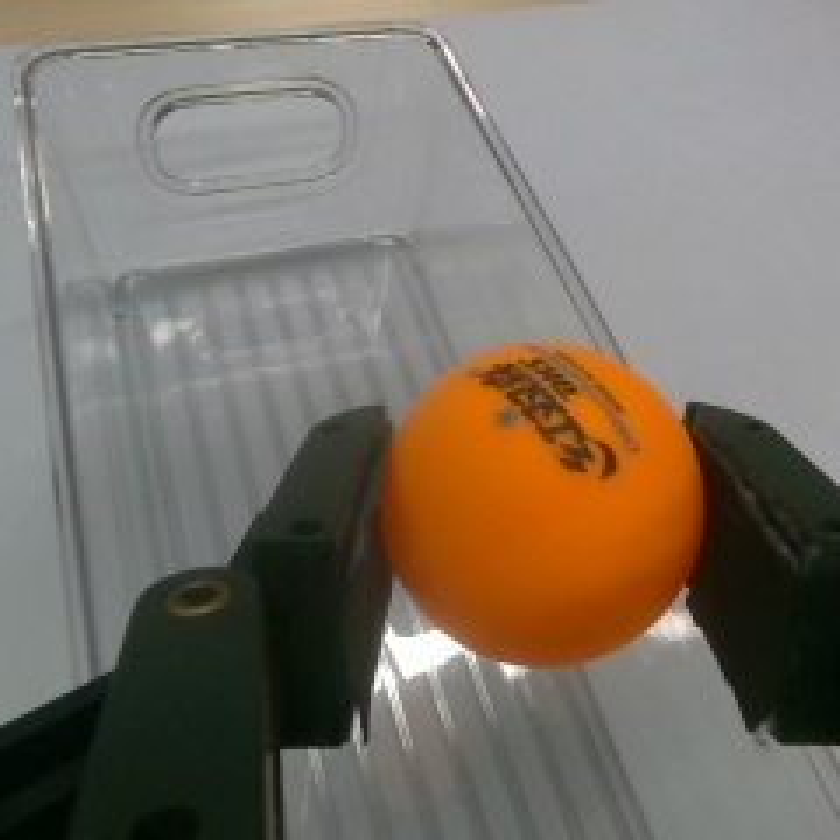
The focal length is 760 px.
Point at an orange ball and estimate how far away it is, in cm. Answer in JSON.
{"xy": [540, 505], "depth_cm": 6.8}
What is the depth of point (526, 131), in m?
0.291
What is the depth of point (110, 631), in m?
0.178
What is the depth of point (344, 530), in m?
0.073
